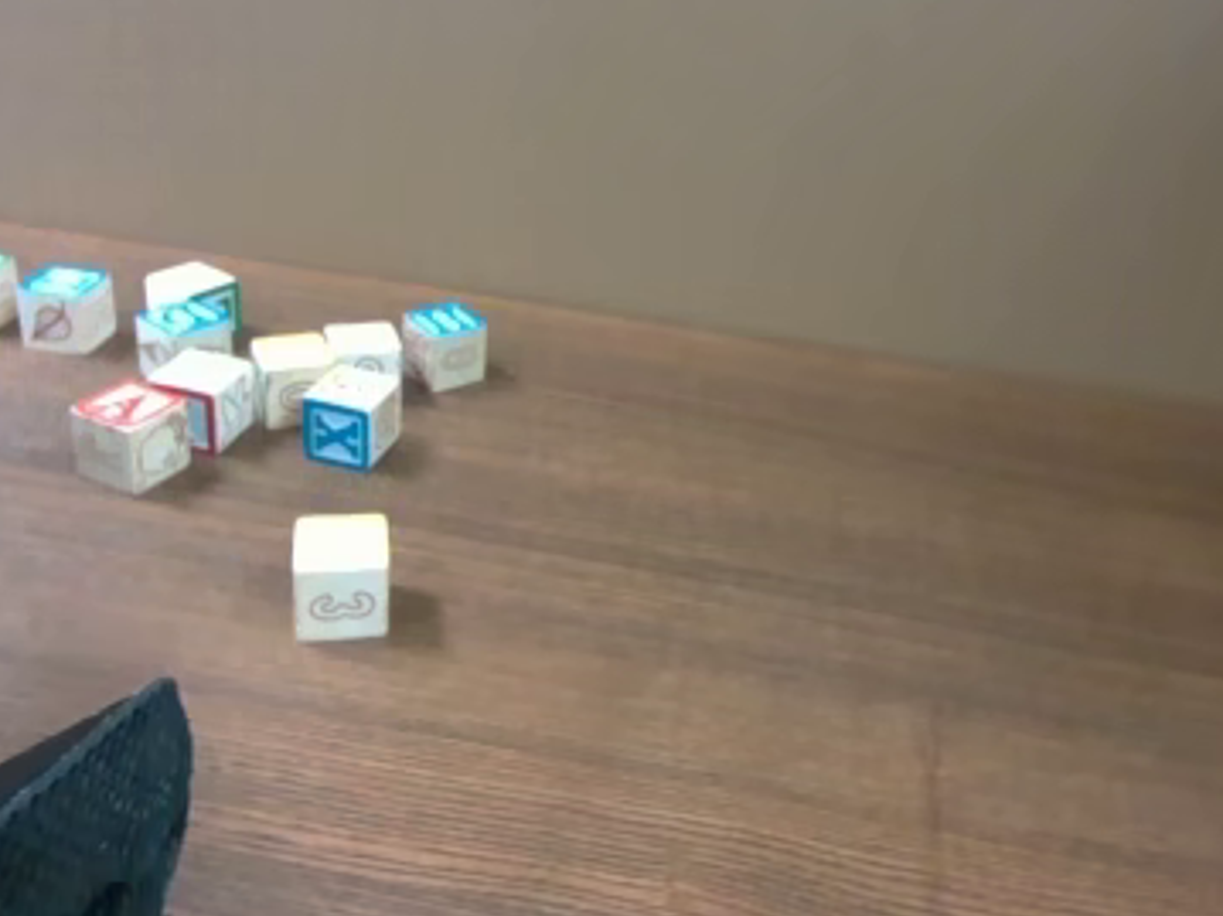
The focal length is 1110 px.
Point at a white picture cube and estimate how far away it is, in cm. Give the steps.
Pixel: (342, 543)
Opposite edges: (340, 515), (340, 638)
Apparent span = 638 - 515 = 123 px
Real span ≈ 4.0 cm
Distance from the camera = focal length × real span / apparent span = 1110 × 4.0 / 123 = 36.1 cm
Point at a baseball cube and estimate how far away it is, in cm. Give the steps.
Pixel: (206, 379)
Opposite edges: (185, 352), (241, 430)
Apparent span = √((241 - 185)² + (430 - 352)²) = 96 px
Real span ≈ 4.1 cm
Distance from the camera = focal length × real span / apparent span = 1110 × 4.1 / 96 = 47.4 cm
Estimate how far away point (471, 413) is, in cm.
51.7
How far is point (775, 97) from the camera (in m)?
0.59
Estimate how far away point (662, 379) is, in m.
0.57
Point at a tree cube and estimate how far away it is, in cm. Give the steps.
Pixel: (131, 420)
Opposite edges: (129, 383), (129, 492)
Apparent span = 492 - 383 = 109 px
Real span ≈ 4.3 cm
Distance from the camera = focal length × real span / apparent span = 1110 × 4.3 / 109 = 43.8 cm
